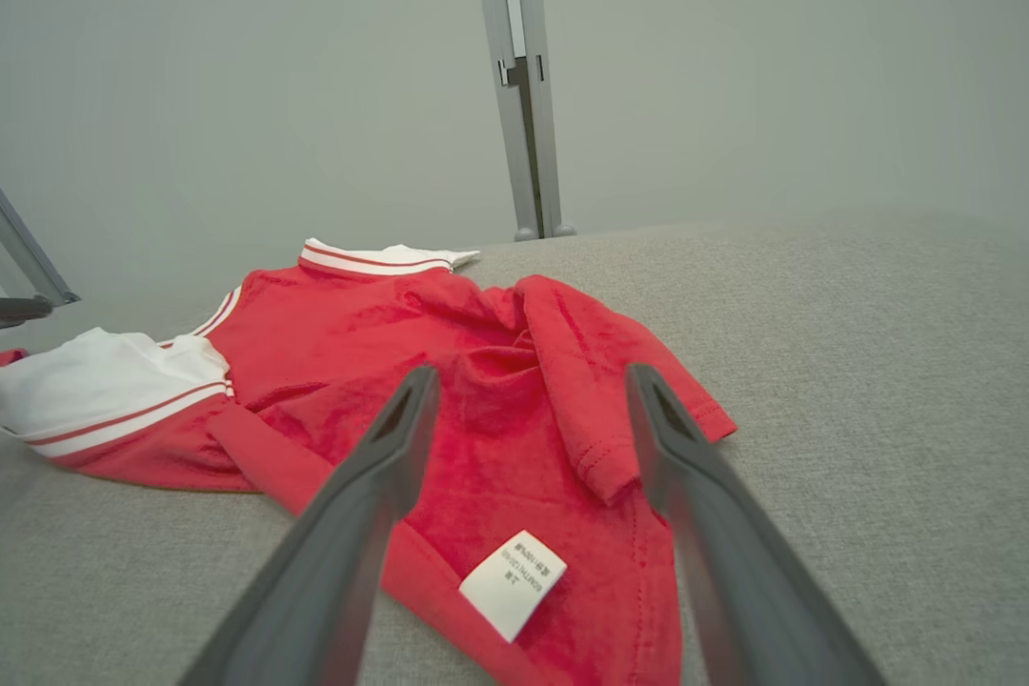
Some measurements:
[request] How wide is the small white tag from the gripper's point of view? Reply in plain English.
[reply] The true width of the small white tag is 31 mm.
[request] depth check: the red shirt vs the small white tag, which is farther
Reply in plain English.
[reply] Between the red shirt and the small white tag, the greater distance from the camera belongs to the red shirt.
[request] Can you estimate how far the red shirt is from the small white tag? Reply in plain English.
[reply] The vector from the small white tag to the red shirt has a length of 58 mm.
